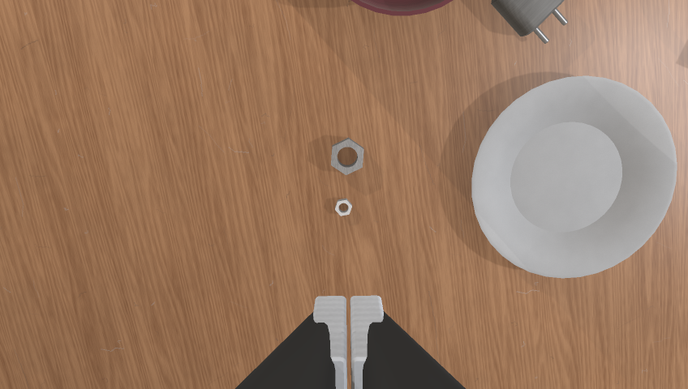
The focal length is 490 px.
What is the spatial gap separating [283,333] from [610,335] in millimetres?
296

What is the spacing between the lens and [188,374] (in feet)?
1.465

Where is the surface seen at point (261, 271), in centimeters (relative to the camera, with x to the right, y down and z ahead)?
(-7.2, 6.7, 42.7)

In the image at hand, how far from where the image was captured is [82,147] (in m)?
0.403

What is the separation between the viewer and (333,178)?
0.411 m

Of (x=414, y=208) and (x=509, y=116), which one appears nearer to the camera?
(x=509, y=116)

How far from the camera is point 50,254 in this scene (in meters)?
0.422

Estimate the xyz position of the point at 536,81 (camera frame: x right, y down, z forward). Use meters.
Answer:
(0.156, -0.092, 0.396)

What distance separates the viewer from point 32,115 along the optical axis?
0.398 m

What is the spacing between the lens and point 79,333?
1.434 ft

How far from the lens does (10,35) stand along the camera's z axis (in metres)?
0.385

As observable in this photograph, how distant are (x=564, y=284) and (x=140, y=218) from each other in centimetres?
37.3

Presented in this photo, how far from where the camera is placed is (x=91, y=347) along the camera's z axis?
1.444ft

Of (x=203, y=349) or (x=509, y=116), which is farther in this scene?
(x=203, y=349)

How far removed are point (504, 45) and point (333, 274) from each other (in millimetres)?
236

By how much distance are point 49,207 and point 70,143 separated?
5.9 cm

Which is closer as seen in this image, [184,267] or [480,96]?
[480,96]

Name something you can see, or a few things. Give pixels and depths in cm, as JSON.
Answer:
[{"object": "nut", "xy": [349, 167], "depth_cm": 39.5}, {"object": "plug", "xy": [528, 14], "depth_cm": 36.4}, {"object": "plate", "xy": [574, 177], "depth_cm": 40.8}]
